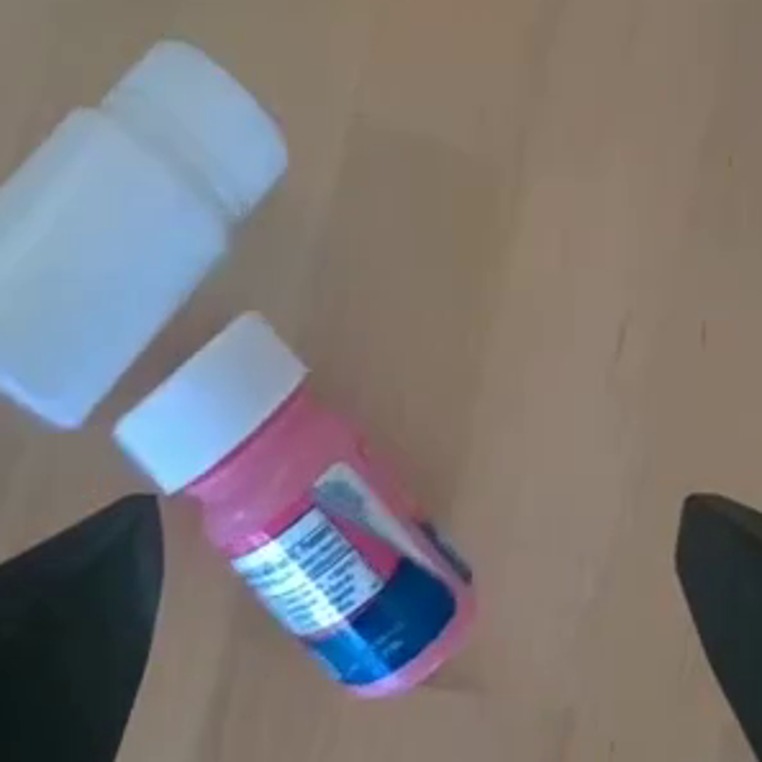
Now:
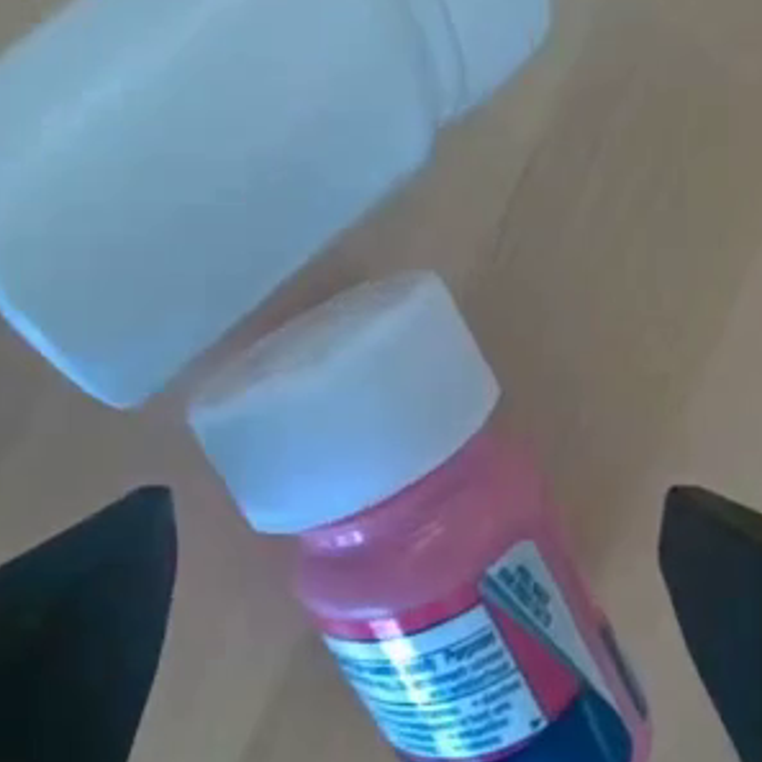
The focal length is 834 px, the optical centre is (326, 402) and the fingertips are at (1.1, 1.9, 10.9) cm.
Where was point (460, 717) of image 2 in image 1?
[323, 590]
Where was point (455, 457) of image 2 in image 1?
[280, 412]
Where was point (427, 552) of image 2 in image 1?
[277, 482]
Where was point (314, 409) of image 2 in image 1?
[180, 399]
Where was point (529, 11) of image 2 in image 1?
[267, 146]
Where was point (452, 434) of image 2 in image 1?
[273, 396]
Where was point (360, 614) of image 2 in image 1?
[243, 533]
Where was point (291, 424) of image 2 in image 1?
[171, 411]
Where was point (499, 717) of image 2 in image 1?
[347, 585]
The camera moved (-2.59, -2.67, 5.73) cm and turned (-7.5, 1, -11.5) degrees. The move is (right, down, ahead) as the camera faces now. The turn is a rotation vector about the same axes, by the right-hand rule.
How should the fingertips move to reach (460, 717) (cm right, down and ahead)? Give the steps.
In image 1: (323, 590)
Lens distortion: small
Corrected for the turn = (323, 590) rotated by (7.5, -1, 11.5) degrees = (283, 473)
Disparity in y = 473 - 717 = -244 px
Pixels from centre = 473 - 402 = 71 px
Depth = (focal length · move down - pixels from centre · move ahead) / disparity = (834 · (-2.67) - 71 · 5.73) / (-244) = (-2226.78 - 406.83) / (-244) = -2633.61 / (-244) = 10.8 cm
Right of the camera = (x - centre x) · depth / focal length = (460 - 326) · 10.8 / 834 = 1.7 cm
Down from the camera = (y - centre y) · depth / focal length = (717 - 402) · 10.8 / 834 = 4.1 cm
From the fingertips = (right, down, depth) - fingertips = (1.7, 4.1, 10.8) - (1.1, 1.9, 10.9) = (0.6, 2.2, -0.1) cm
Between the fingers? no
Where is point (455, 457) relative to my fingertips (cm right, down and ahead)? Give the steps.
In image 1: (280, 412)
Lens distortion: small
Corrected for the turn = (280, 412) rotated by (7.5, -1, 11.5) degrees = (275, 292)
Disparity in x = 275 - 455 = -180 px
Pixels from centre = 275 - 326 = -51 px
Depth = (focal length · move right - pixels from centre · move ahead) / disparity = (834 · (-2.59) - (-51) · 5.73) / (-180) = (-2160.06 - (-292.23)) / (-180) = -1867.83 / (-180) = 10.4 cm
Right of the camera = (x - centre x) · depth / focal length = (455 - 326) · 10.4 / 834 = 1.6 cm
Down from the camera = (y - centre y) · depth / focal length = (457 - 402) · 10.4 / 834 = 0.7 cm
From the fingertips = (right, down, depth) - fingertips = (1.6, 0.7, 10.4) - (1.1, 1.9, 10.9) = (0.5, -1.2, -0.5) cm
Between the fingers? maybe
